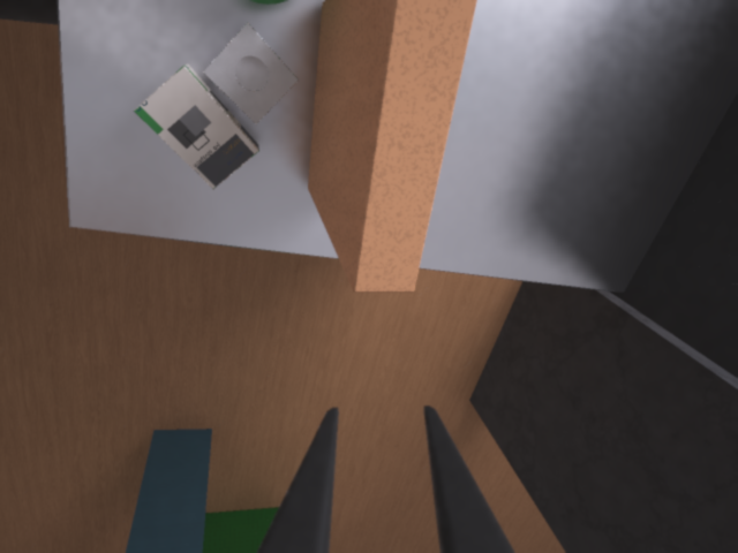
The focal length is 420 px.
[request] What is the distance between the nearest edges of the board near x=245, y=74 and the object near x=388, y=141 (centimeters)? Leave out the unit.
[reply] 1.7
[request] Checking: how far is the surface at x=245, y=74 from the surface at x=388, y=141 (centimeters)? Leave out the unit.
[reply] 22.6
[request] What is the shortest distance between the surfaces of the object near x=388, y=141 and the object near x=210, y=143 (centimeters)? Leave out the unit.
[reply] 5.1
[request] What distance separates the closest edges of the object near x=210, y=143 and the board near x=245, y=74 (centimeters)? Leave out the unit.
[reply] 0.6
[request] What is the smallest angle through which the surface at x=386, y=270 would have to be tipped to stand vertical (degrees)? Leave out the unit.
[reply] 90
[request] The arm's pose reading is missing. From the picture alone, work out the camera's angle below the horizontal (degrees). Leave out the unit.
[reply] 58
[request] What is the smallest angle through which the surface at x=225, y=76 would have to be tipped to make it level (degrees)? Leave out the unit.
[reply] 0
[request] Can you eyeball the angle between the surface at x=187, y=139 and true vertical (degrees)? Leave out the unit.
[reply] 90
